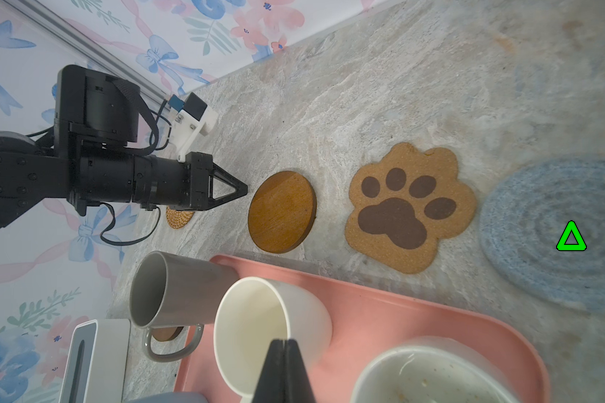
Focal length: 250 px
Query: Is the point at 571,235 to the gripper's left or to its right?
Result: right
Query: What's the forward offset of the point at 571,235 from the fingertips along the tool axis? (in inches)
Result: 3.4 inches
